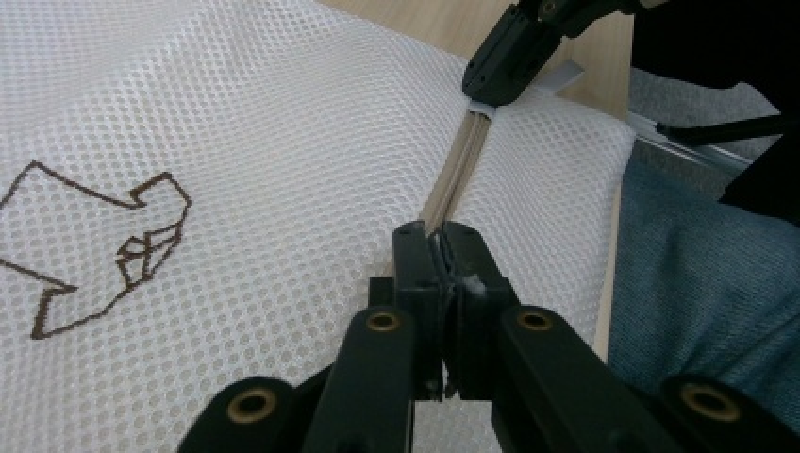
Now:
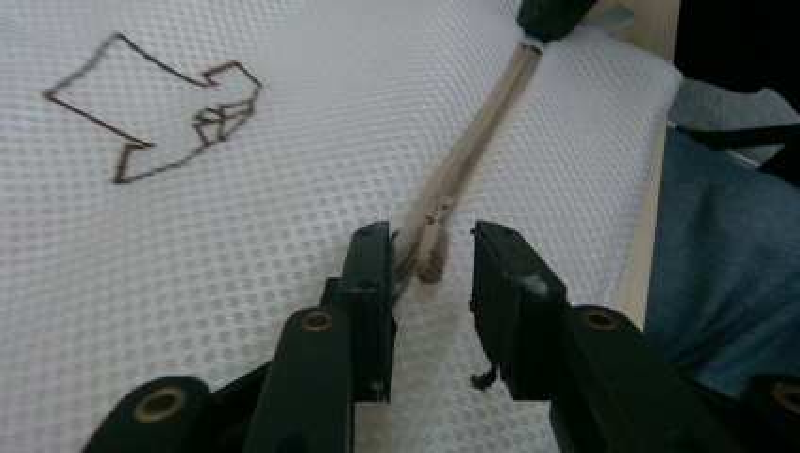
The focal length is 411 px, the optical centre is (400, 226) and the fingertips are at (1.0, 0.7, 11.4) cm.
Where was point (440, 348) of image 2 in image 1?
out of view
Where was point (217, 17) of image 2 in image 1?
[144, 125]
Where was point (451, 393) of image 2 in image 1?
out of view
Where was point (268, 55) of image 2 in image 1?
[201, 160]
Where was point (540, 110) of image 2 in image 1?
[496, 182]
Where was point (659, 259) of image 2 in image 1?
[630, 303]
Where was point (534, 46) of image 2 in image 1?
[483, 112]
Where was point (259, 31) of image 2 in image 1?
[191, 132]
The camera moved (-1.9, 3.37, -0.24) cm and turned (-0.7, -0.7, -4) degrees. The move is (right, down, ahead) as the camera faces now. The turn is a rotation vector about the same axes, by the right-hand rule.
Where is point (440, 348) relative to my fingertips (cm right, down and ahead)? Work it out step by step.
In image 1: out of view, so can't triangulate
Estimated depth ≈ 11.0 cm
Right of the camera = (x − centre x) × depth ÷ focal length = (440 − 400) × 11.0 ÷ 411 = 1.1 cm
Down from the camera = (y − centre y) × depth ÷ focal length = (348 − 226) × 11.0 ÷ 411 = 3.3 cm
Offset = (right, down, depth) − fingertips = (1.1, 3.3, 11.0) − (1.0, 0.7, 11.4) = (0.1, 2.6, -0.4) cm
Between the fingers? no
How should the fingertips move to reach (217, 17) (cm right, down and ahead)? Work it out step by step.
In image 1: (144, 125)
Lens distortion: small
With the camera's turn undone = (144, 125) rotated by (0.7, 0.7, 4) degrees = (158, 103)
Shift in y = 103 − 17 = 86 px
Pixels from centre = 103 − 226 = -123 px
Depth = (focal length × move down − pixels from centre × move ahead) ÷ shift = (411 × 3.37 − (-123) × (-0.24)) ÷ 86 = (1385.07 − 29.52) ÷ 86 = 1355.55 ÷ 86 = 15.8 cm
Right of the camera = (x − centre x) × depth ÷ focal length = (217 − 400) × 15.8 ÷ 411 = -7.0 cm
Down from the camera = (y − centre y) × depth ÷ focal length = (17 − 226) × 15.8 ÷ 411 = -8.0 cm
Offset = (right, down, depth) − fingertips = (-7.0, -8.0, 15.8) − (1.0, 0.7, 11.4) = (-8.0, -8.7, 4.4) cm
Between the fingers? no
